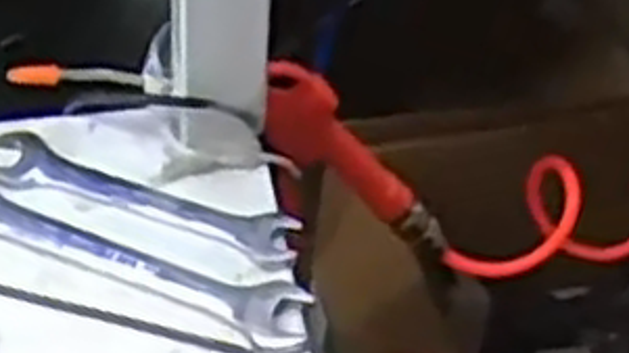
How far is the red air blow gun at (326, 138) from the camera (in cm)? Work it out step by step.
Edge pixels: (269, 62), (393, 225)
Real size: about 11.5 cm
Size in the image = sqrt((393 - 269)^2 + (225 - 62)^2) = 205 px
Focal length: about 1340 px
Depth = focal length * real size / size in the image = 1340 * 11.5 / 205 = 75.2 cm
